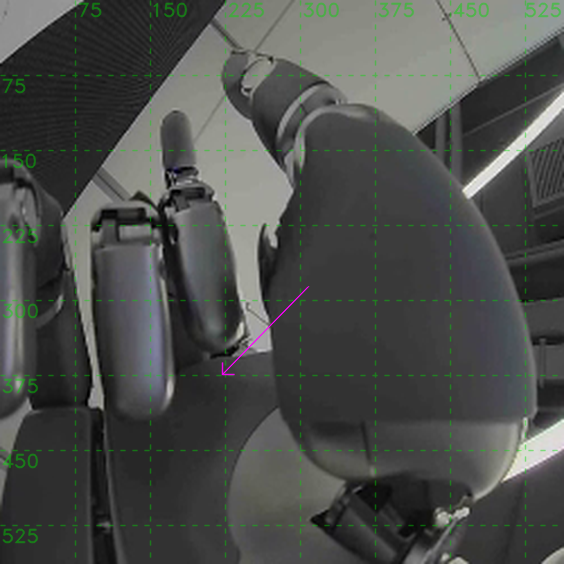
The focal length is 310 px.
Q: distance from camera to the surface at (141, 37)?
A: 40.7 cm
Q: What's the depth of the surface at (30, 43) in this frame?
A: 16.6 cm
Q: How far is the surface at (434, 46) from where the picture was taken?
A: 114.6 cm
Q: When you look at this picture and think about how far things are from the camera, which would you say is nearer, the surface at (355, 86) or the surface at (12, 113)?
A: the surface at (12, 113)
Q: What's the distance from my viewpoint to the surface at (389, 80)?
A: 128.0 cm
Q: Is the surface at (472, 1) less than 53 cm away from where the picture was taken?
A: no
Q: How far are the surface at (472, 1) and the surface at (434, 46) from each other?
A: 26.0 cm
